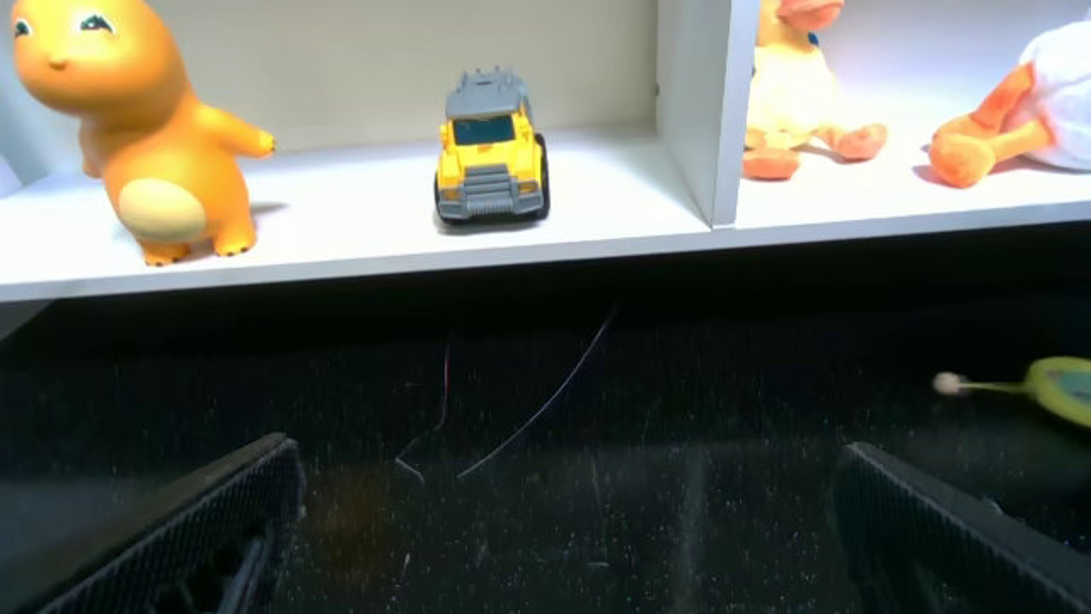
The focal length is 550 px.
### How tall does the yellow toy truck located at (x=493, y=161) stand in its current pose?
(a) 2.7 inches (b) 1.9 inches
(a) 2.7 inches

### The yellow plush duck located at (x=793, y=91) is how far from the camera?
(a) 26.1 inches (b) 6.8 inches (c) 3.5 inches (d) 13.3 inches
(d) 13.3 inches

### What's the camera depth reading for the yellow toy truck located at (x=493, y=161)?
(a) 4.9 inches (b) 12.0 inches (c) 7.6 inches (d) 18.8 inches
(b) 12.0 inches

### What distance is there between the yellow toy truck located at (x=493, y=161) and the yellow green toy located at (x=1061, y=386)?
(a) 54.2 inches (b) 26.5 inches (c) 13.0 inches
(c) 13.0 inches

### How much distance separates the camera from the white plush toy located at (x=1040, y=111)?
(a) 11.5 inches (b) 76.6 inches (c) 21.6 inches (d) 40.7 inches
(a) 11.5 inches

